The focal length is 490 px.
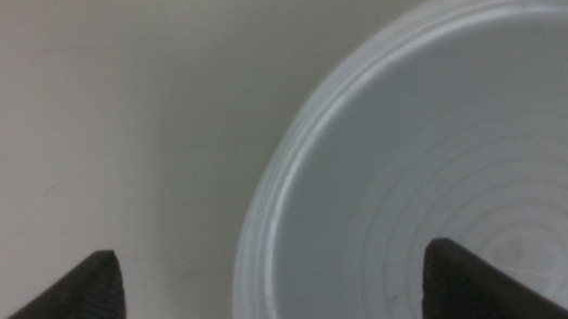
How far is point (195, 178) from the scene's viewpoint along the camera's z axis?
150mm

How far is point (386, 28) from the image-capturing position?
146 millimetres

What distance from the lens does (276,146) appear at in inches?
5.88

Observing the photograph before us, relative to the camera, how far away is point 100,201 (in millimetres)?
149

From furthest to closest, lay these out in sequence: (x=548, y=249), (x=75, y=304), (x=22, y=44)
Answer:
(x=548, y=249)
(x=22, y=44)
(x=75, y=304)

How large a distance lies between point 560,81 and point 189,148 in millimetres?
114

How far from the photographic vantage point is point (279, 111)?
0.485 ft

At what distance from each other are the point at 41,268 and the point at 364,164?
0.344ft

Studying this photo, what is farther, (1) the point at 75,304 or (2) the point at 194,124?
(2) the point at 194,124

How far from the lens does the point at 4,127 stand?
14.3cm

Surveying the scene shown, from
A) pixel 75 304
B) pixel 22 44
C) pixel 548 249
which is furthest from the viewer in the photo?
pixel 548 249

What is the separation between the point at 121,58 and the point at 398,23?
0.08 m

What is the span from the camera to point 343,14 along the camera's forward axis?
0.14 metres

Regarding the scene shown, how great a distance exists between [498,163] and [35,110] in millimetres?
141

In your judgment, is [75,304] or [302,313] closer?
[75,304]

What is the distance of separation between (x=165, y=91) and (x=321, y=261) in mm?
71

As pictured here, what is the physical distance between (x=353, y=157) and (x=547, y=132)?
0.06 metres

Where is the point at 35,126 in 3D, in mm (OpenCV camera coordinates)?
(-73, -10, 144)

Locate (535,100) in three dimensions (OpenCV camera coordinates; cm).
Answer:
(7.6, -1.8, 15.3)

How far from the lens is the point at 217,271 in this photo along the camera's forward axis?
6.11 inches

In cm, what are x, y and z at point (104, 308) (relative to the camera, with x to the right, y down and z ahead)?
(-3.8, 3.2, 10.4)

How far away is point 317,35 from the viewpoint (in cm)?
14.5
